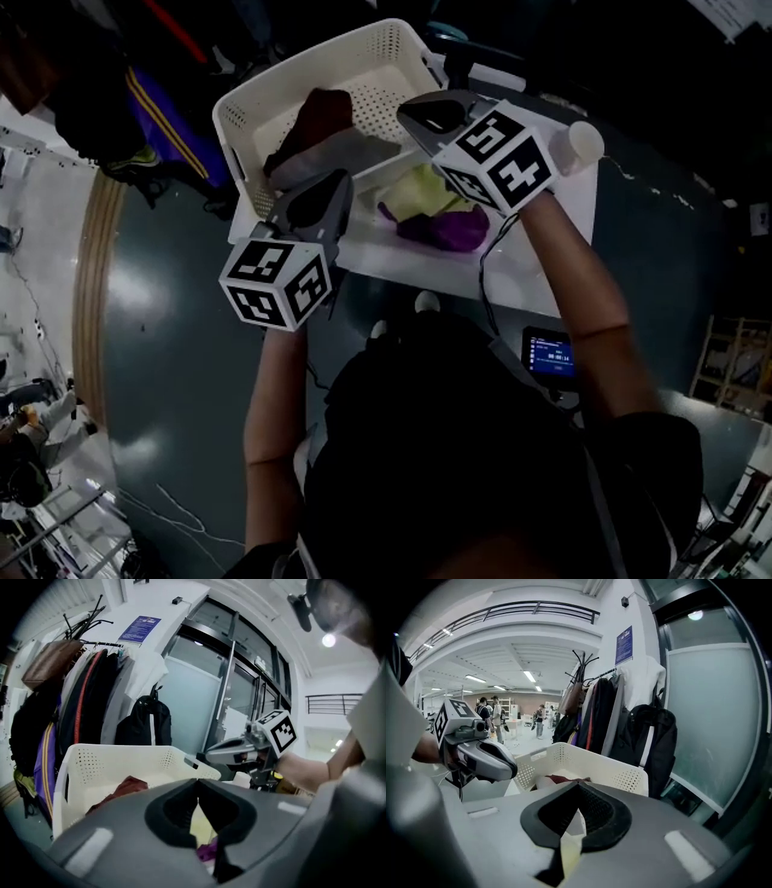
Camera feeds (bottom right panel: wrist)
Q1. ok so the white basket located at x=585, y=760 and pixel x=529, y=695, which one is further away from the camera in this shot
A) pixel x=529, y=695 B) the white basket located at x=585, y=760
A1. A)

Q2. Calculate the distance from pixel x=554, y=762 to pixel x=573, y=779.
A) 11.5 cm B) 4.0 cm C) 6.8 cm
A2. A)

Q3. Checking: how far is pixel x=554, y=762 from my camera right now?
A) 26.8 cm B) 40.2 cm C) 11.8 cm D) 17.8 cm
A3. B)

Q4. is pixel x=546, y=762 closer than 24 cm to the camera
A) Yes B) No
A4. B)

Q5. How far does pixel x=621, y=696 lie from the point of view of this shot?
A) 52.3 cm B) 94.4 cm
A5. A)

